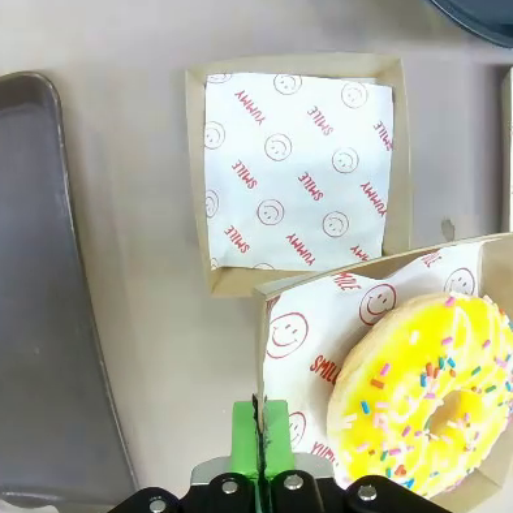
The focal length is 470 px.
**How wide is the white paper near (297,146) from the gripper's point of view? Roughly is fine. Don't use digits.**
twelve centimetres

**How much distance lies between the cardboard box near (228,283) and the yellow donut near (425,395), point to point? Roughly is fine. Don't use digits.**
seventeen centimetres

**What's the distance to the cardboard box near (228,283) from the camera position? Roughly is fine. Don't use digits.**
thirty-one centimetres

